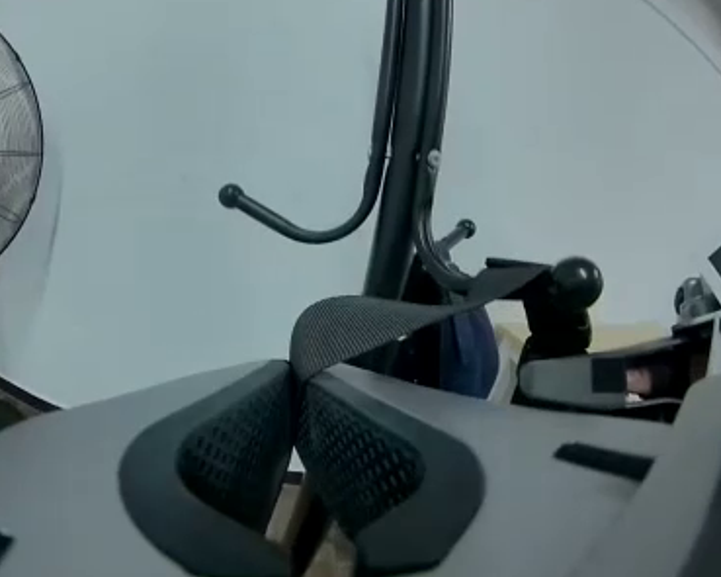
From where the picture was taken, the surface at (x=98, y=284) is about six hundred ninety-two millimetres away.
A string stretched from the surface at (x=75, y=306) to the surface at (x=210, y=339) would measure four hundred eighty-six millimetres.
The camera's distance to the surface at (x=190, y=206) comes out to six hundred seventy-five millimetres.
